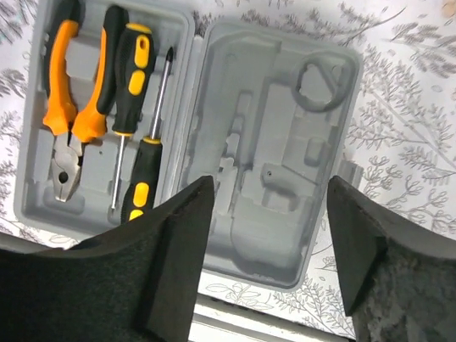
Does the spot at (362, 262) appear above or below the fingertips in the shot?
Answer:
below
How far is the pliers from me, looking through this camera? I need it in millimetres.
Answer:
260 millimetres
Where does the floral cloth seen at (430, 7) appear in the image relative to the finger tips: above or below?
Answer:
above
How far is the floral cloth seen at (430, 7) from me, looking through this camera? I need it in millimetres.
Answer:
258 millimetres
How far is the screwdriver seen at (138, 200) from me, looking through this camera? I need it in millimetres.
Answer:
264 millimetres
